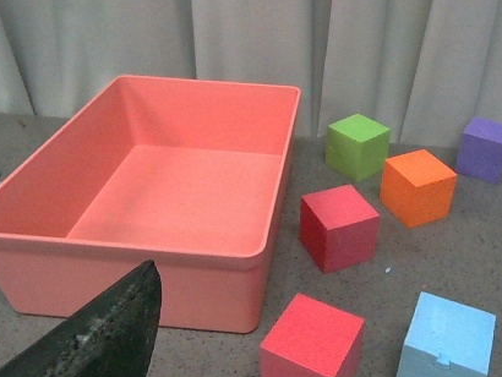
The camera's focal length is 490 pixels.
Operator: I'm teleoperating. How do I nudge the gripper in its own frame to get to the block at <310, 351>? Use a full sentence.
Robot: The gripper should go 14 mm to the left, 206 mm down and 164 mm forward.
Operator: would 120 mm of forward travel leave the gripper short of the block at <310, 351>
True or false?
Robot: True.
